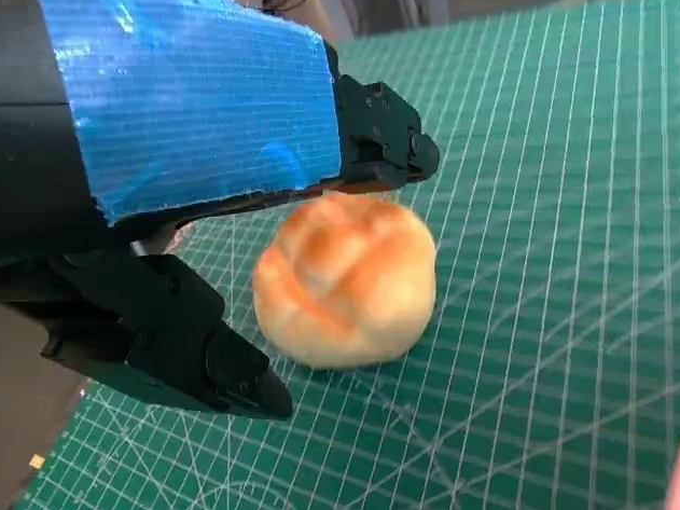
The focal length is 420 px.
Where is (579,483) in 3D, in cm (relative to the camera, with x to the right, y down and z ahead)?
(7.3, 7.0, 12.8)

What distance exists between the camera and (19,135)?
0.048m

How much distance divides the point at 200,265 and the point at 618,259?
0.212m

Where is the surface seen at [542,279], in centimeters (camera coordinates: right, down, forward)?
(8.2, 1.0, 17.1)

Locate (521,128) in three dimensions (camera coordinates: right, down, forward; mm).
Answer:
(96, -67, 224)

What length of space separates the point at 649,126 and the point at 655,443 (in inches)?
5.63

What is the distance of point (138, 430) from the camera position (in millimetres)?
198

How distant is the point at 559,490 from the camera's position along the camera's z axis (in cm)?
12.9

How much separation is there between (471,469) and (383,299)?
64 mm

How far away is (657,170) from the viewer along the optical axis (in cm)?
18.0

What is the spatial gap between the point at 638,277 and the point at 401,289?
0.091 m

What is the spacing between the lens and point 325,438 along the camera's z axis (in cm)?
16.5

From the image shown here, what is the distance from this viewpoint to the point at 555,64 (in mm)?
244

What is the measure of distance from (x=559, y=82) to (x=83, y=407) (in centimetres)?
31.2

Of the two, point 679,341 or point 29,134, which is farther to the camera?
point 679,341

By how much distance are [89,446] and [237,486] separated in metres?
0.090

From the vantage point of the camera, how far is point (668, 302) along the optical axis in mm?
149

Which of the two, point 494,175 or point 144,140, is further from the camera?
point 494,175

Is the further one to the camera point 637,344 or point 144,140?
point 637,344

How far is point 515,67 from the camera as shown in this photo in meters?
0.255

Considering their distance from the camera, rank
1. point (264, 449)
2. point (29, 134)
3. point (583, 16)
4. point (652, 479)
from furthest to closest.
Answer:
point (583, 16) → point (264, 449) → point (652, 479) → point (29, 134)

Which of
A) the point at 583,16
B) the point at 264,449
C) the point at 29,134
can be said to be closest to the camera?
the point at 29,134

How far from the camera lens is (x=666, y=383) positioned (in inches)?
5.33
